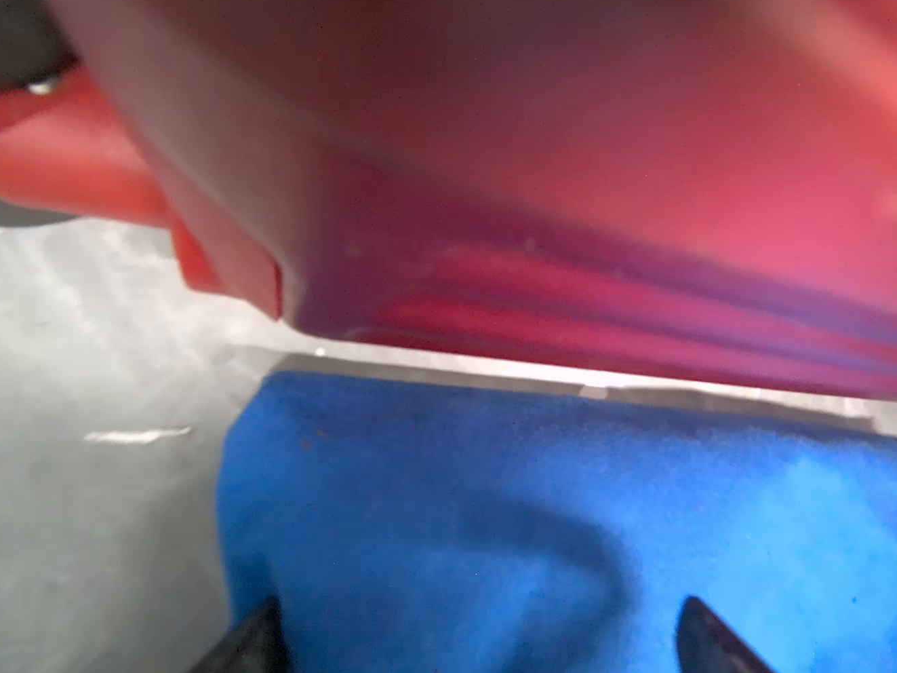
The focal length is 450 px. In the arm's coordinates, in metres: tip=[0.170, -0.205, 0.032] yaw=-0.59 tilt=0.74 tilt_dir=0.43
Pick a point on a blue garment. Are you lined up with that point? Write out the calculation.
Blue garment: pixel (479, 542)
Spot straight below the gripper: (472, 600)
Offset right in the image: about 0.002 m
Offset up in the image: about 0.011 m
Image right, in the arm's axes = (cos(yaw), sin(yaw)) = (cos(-0.59), sin(-0.59)) = (0.831, -0.556)
Image up, in the arm's axes = (-sin(yaw), cos(yaw)) = (0.556, 0.831)
Move = offset right * image right + offset up * image up = 0.002 * (0.831, -0.556) + 0.011 * (0.556, 0.831) = (0.008, 0.008) m
Target = tip + move = (0.170, -0.205) + (0.008, 0.008) = (0.178, -0.197) m
Length of the move = sqrt(0.008^2 + 0.008^2) = 0.011 m
Lined up (within 0.02 m)? 0.011 < 0.02, so yes
